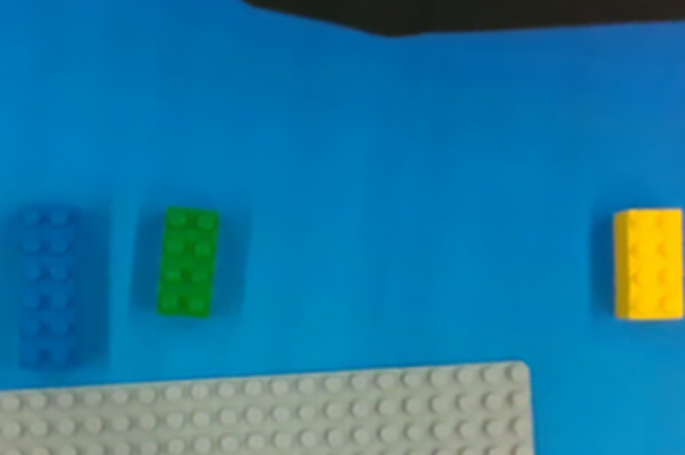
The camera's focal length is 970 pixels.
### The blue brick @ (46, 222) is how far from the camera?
11 in

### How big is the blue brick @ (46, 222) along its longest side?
2 in

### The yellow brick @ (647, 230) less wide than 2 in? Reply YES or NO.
YES

